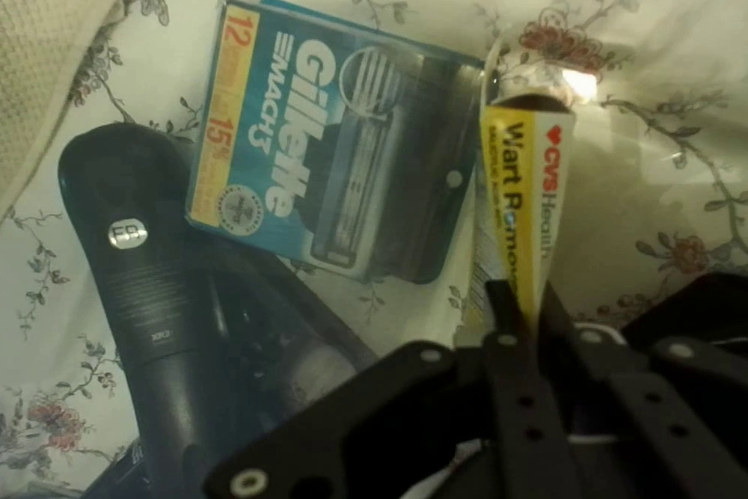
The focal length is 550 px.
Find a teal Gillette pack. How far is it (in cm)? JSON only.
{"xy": [280, 131], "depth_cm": 21.3}
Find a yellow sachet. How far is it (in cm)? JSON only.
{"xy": [527, 191], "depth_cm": 14.4}
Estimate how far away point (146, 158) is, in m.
0.238
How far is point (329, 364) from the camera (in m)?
0.264
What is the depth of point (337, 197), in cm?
21.5
